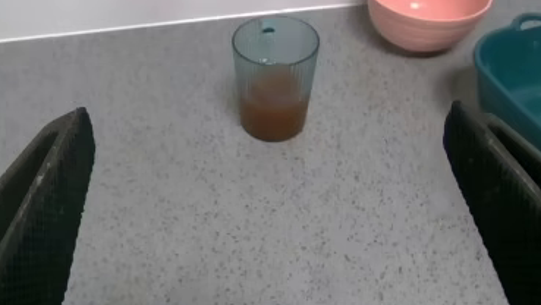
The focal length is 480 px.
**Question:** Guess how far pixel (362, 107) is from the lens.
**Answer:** 55.3 cm

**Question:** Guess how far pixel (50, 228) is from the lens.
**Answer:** 8.9 cm

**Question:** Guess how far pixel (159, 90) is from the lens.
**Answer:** 56.9 cm

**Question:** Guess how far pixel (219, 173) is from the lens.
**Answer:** 48.0 cm

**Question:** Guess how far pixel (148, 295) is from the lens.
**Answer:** 38.9 cm

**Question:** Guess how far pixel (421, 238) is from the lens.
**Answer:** 43.5 cm

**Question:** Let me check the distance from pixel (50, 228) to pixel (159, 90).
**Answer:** 49.7 cm

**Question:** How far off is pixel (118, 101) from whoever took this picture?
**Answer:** 55.3 cm

